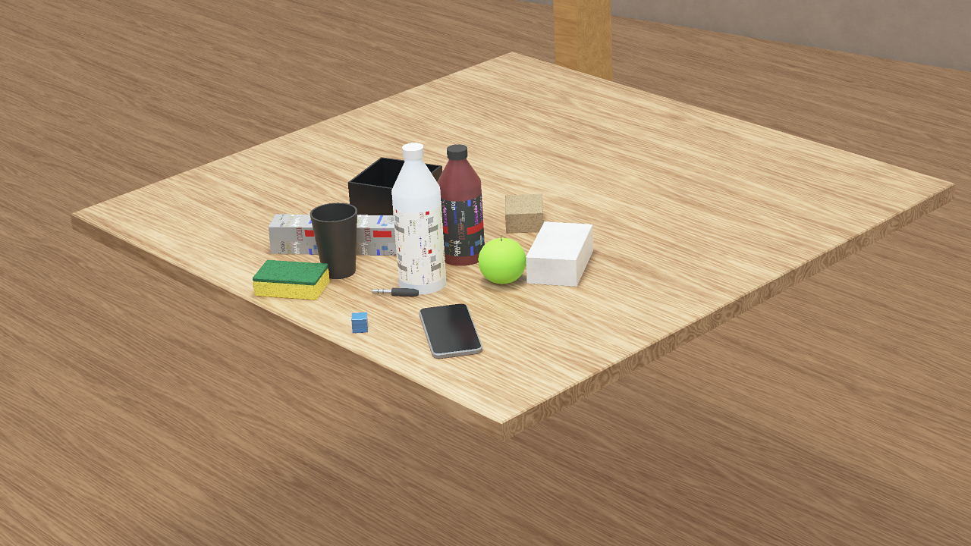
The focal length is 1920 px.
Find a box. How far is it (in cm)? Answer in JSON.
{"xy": [560, 254], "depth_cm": 274.5}
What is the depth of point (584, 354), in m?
2.562
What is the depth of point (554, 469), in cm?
400.0
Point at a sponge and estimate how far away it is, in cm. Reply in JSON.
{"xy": [290, 280], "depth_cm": 274.4}
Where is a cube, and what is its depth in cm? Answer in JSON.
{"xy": [359, 322], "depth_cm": 264.4}
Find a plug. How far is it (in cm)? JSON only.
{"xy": [397, 292], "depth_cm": 274.1}
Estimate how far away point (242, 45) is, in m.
6.574
